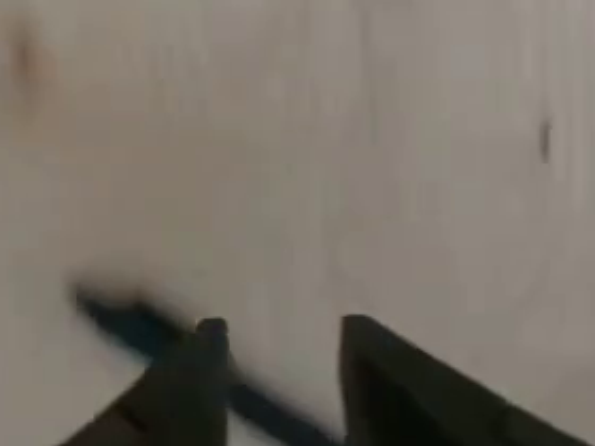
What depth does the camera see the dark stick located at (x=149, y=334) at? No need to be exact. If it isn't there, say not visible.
approximately 0.17 meters
